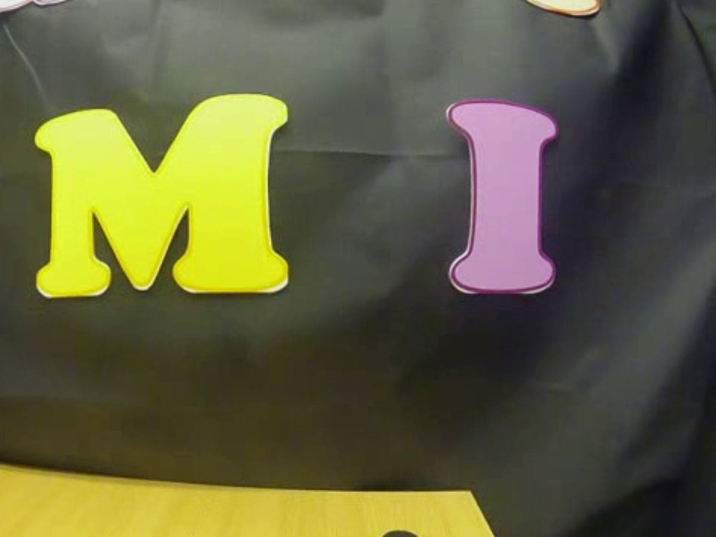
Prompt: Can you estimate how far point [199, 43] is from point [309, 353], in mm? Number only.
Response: 508

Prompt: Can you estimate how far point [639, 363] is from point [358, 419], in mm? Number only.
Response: 432

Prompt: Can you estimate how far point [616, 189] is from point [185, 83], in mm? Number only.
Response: 591

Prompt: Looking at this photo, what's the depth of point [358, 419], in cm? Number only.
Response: 61.8

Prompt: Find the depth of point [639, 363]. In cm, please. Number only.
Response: 62.1

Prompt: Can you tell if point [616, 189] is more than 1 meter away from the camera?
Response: No.

